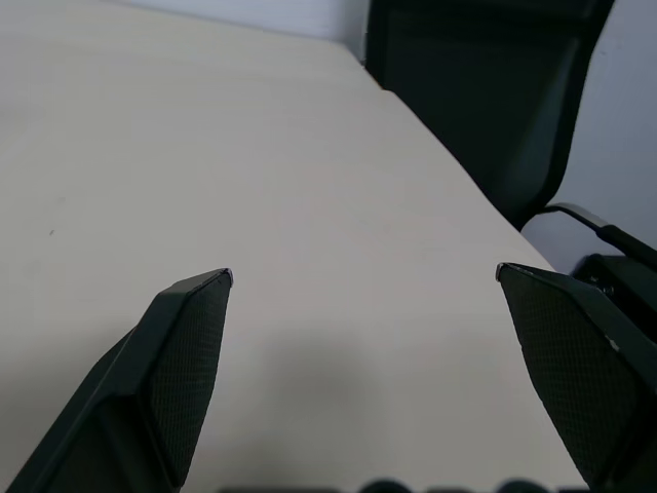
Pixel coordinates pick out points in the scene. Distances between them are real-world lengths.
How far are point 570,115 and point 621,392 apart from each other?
879mm

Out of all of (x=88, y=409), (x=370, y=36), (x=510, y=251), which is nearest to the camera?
(x=88, y=409)

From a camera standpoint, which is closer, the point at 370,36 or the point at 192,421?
the point at 192,421

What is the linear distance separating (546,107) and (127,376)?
34.90 inches

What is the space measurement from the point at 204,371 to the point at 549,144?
0.88 meters

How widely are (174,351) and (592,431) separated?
73mm

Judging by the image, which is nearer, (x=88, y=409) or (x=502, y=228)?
(x=88, y=409)

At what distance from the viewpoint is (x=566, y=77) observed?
0.75 meters

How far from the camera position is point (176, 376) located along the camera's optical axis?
0.225ft

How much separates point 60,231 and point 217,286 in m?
0.15

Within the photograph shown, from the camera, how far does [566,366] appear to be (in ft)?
0.25

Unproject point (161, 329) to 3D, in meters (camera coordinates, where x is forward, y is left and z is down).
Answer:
(0.069, 0.028, 0.014)

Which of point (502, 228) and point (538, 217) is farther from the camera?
point (538, 217)

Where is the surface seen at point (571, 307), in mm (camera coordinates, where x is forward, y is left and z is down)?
(74, -45, 11)

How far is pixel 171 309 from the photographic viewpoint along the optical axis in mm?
73

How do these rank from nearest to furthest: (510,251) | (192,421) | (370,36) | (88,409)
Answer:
(88,409)
(192,421)
(510,251)
(370,36)

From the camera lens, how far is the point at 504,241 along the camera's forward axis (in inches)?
11.05

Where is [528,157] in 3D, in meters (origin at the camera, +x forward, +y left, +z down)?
(0.797, -0.404, -0.176)

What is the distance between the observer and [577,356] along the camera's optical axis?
7.2 cm

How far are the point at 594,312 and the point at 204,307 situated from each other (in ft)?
0.24

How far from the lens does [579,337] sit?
0.07 metres

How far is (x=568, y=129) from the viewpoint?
2.586 feet

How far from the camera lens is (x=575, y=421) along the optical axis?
7.4 centimetres
